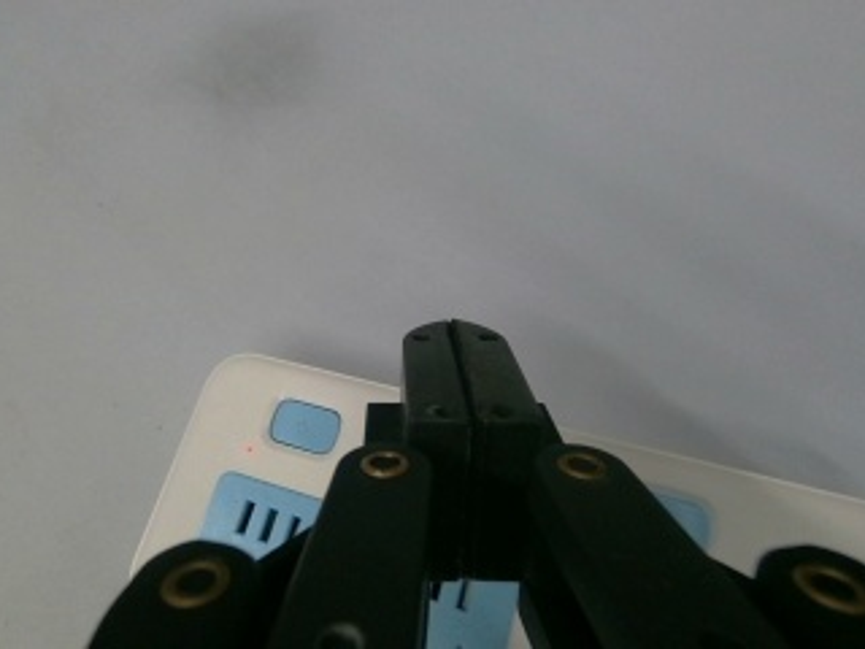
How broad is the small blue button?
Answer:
11 millimeters
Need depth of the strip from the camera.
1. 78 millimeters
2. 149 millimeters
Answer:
2.
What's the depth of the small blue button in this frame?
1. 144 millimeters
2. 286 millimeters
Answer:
1.
